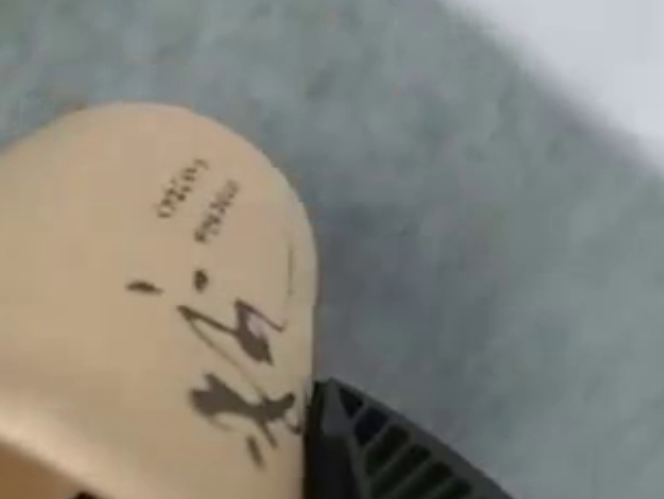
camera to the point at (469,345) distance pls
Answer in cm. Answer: About 27.7 cm.
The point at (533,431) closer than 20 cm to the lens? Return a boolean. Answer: False
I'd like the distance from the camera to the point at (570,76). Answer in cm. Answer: About 31.7 cm from the camera.
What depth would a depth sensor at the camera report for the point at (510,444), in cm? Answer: It's 27.6 cm away.
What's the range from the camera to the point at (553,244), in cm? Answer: Looks like 29.9 cm.
